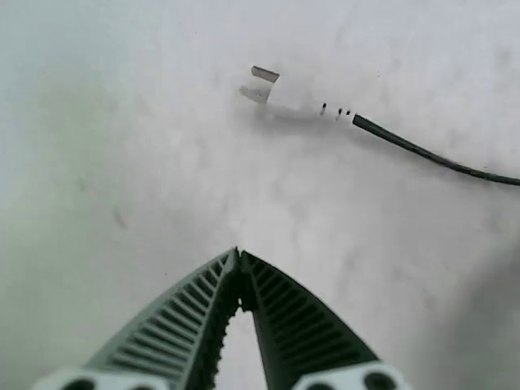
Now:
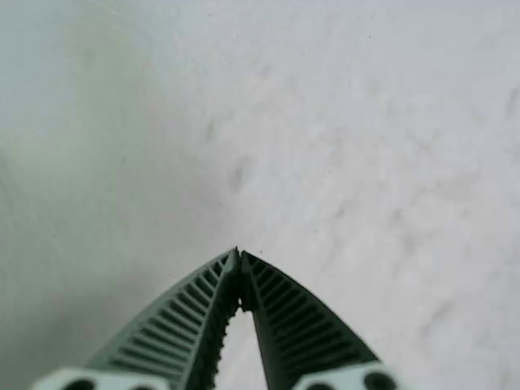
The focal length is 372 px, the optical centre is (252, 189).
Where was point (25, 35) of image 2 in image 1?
out of view
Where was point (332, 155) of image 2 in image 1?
[201, 156]
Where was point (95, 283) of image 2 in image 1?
[33, 360]
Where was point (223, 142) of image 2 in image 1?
[97, 185]
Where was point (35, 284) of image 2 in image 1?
out of view
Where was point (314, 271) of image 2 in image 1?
hidden
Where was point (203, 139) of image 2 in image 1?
[79, 190]
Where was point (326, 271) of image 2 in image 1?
hidden
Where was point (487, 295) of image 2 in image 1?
[394, 229]
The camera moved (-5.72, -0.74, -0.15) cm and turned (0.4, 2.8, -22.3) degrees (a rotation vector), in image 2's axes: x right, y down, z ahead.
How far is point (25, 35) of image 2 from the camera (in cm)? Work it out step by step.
Match in image 1: out of view, so can't triangulate
Depth by eye: about 16.8 cm
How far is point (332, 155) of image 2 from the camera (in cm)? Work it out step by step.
Match in image 1: (201, 156)
Lens distortion: small
Corrected for the turn = (201, 156) rotated by (-0.4, -2.8, 22.3) degrees = (199, 138)
Shift in x = 199 - 332 = -133 px
Pixels from centre = 199 - 252 = -53 px
Depth = (focal length * move right - pixels from centre * move ahead) / shift = (372 * (-5.72) - (-53) * (-0.15)) / (-133) = (-2127.84 - 7.95) / (-133) = -2135.79 / (-133) = 16.1 cm
